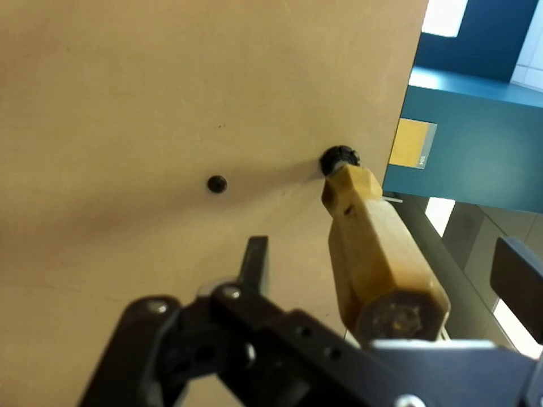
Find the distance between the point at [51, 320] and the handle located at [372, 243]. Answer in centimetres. 30.0
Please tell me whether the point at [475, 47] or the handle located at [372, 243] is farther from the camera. point at [475, 47]
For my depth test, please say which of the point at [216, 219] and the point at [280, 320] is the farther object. point at [216, 219]
